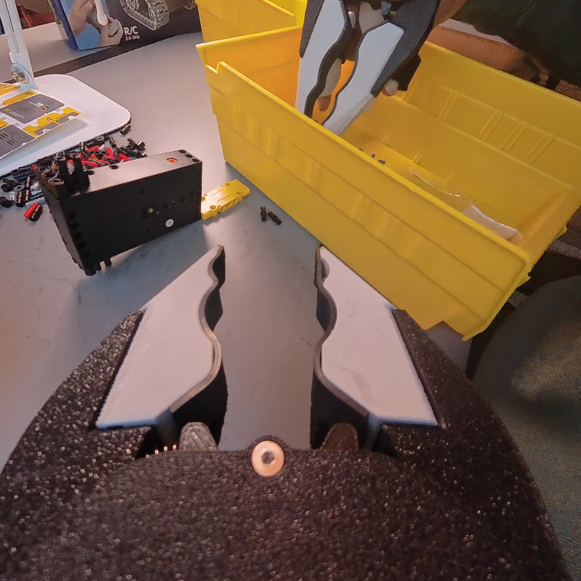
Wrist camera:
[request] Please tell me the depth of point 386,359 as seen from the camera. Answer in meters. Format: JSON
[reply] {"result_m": 0.079}
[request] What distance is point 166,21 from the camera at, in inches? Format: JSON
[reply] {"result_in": 17.8}
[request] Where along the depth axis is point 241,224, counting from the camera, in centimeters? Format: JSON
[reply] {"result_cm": 26.1}
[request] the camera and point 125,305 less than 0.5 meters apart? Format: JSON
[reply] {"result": true}
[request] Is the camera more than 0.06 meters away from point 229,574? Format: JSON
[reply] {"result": false}
